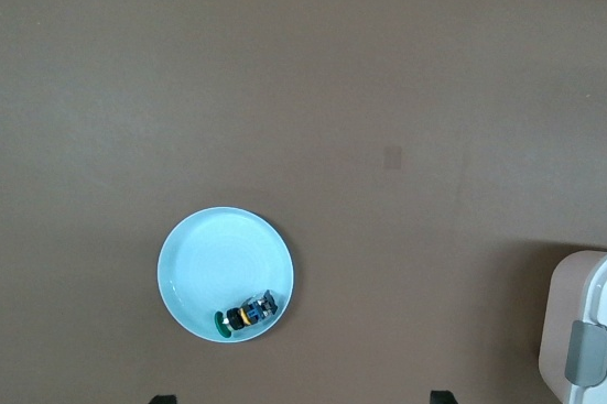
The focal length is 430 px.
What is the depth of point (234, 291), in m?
0.588
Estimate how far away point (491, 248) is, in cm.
57.2
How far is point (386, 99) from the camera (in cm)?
55.9
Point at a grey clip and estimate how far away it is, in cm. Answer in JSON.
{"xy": [591, 340], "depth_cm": 42.4}
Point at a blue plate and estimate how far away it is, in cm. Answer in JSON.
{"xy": [224, 254], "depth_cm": 58.5}
